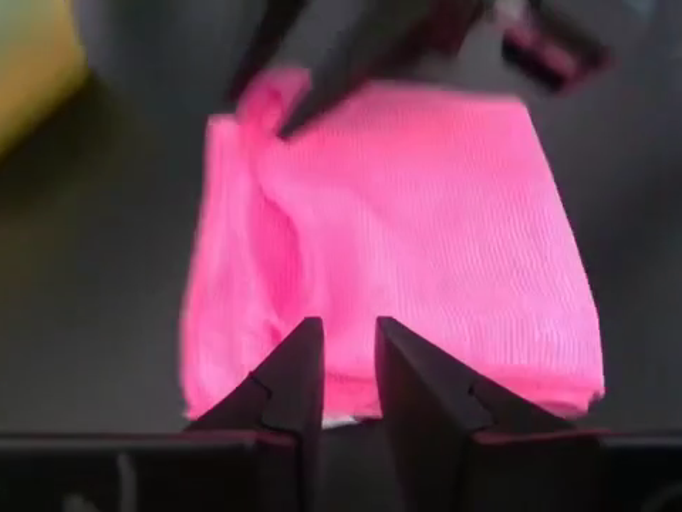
Q1. How big is the sideways gap from the hand to the pink towel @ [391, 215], and which way, in millimeters? Number only. Positive means left.
A1. -24

Q2. Tell me the along-axis distance from the gripper's tips to the pink towel. Give it in millimeters. Number only.
A2. 86

Q3. What's the image-vertical offset of the pink towel from the gripper's line in the wrist camera, in millimeters? Number only. Count up as positive.
A3. 9

